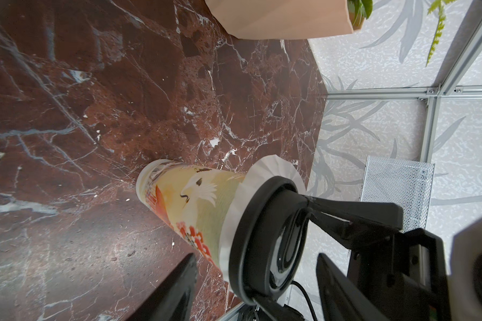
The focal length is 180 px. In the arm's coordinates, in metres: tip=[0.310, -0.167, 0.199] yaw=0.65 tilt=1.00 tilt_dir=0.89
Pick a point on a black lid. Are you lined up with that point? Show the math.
Black lid: pixel (251, 235)
Spot straight below the gripper: (113, 183)
Error right in the image: about 0.014 m
Error up in the image: about -0.001 m
Image right, in the arm's axes = (cos(yaw), sin(yaw)) = (cos(0.65), sin(0.65)) = (0.796, 0.605)
Image up, in the arm's axes = (-sin(yaw), cos(yaw)) = (-0.605, 0.796)
Move = error right * image right + error up * image up = 0.014 * (0.796, 0.605) + (-0.001) * (-0.605, 0.796) = (0.012, 0.008) m
Goal = tip + move = (0.310, -0.167) + (0.012, 0.008) = (0.322, -0.159) m
Distance to move = sqrt(0.012^2 + 0.008^2) = 0.014 m
Lined up (within 0.02 m)? 0.014 < 0.02, so yes
